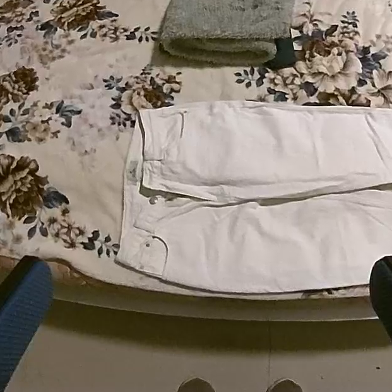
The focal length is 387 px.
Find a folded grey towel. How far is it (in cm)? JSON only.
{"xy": [225, 19], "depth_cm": 84.2}
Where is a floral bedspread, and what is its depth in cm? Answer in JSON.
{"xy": [55, 44], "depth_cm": 98.4}
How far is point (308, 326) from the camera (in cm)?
104.4
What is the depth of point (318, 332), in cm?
103.2
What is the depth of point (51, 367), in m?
0.985
